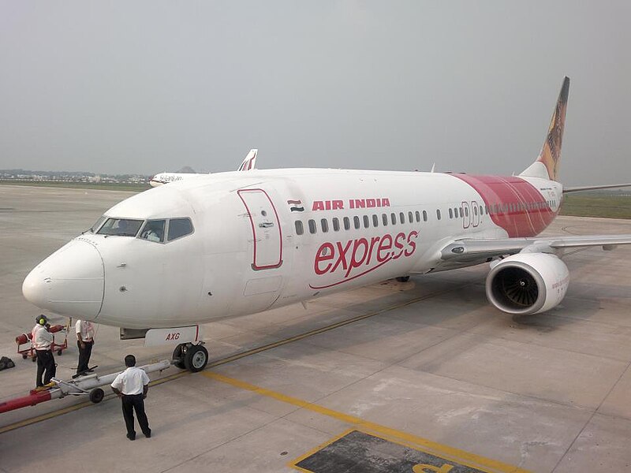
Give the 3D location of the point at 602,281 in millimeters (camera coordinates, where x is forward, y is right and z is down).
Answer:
(20766, 11218, 1775)

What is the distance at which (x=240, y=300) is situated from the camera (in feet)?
33.2

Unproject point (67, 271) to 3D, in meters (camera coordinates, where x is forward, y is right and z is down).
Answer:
(8.27, -3.87, 0.55)

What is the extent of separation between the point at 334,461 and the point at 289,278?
175 inches

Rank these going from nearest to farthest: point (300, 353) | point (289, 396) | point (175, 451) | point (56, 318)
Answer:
point (175, 451), point (289, 396), point (300, 353), point (56, 318)

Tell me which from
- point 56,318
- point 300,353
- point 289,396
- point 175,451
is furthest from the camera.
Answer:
point 56,318

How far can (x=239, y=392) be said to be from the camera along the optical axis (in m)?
9.45

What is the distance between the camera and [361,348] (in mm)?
12000

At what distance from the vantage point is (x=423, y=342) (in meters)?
12.5

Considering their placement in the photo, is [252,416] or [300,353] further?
[300,353]

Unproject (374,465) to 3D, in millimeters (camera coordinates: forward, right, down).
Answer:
(6992, 774, 3019)

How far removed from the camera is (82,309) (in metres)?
8.34

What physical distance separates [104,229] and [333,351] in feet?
18.0

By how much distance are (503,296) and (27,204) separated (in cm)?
5669

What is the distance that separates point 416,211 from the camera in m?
15.0

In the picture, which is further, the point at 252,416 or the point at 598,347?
the point at 598,347

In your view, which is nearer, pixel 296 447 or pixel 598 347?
pixel 296 447

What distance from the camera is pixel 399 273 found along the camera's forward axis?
48.6 ft

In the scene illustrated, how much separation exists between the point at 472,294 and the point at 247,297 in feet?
33.7

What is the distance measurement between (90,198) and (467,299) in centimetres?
6816

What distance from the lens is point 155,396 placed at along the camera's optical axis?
30.5ft

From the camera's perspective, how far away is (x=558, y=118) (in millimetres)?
27359

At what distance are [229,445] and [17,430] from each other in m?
3.32
